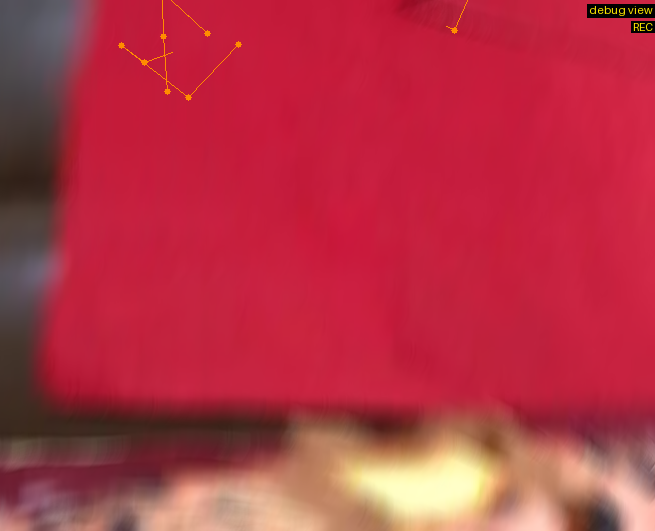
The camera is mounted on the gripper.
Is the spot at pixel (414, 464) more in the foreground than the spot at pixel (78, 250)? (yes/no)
Yes.
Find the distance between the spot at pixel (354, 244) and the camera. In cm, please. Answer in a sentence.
The camera sees the spot at pixel (354, 244) at a depth of 42.7 cm.
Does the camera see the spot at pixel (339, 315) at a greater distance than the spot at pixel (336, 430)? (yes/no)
Yes.
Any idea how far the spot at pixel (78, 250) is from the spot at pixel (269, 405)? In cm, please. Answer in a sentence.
The direct distance between the spot at pixel (78, 250) and the spot at pixel (269, 405) works out to 16.9 cm.
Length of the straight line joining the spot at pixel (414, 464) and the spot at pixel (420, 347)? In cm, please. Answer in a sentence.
The real-world distance between the spot at pixel (414, 464) and the spot at pixel (420, 347) is approximately 11.4 cm.
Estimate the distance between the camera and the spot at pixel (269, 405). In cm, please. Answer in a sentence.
The distance from the camera to the spot at pixel (269, 405) is 39.6 cm.
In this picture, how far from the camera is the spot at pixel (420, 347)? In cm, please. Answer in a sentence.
By my estimate, the spot at pixel (420, 347) is 42.5 cm from the camera.
